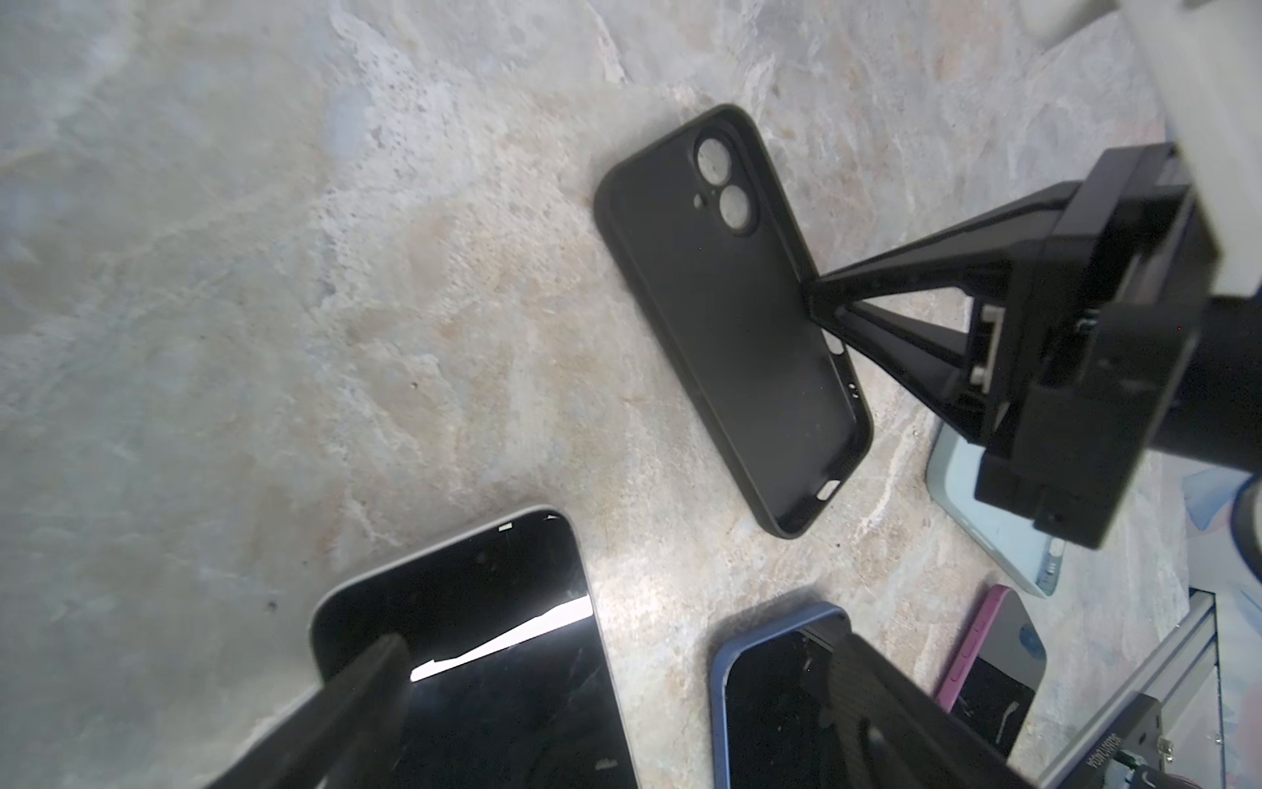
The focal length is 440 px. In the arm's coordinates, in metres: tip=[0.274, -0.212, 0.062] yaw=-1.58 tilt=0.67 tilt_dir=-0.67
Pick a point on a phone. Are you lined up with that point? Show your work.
Phone: at (478, 594)
Spot straight below the gripper: (554, 593)
Gap right in the image: about -0.022 m
Gap up in the image: about 0.004 m
Image right, in the arm's axes = (cos(yaw), sin(yaw)) = (cos(-1.58), sin(-1.58)) = (-0.009, -1.000)
Image up, in the arm's axes = (-sin(yaw), cos(yaw)) = (1.000, -0.009)
Move = gap right * image right + gap up * image up = -0.022 * (-0.009, -1.000) + 0.004 * (1.000, -0.009) = (0.004, 0.022) m
New position = tip + move = (0.274, -0.212) + (0.004, 0.022) = (0.278, -0.190) m
Length of the move = sqrt(0.004^2 + 0.022^2) = 0.022 m
Lined up (within 0.02 m)? 0.022 >= 0.02, so no
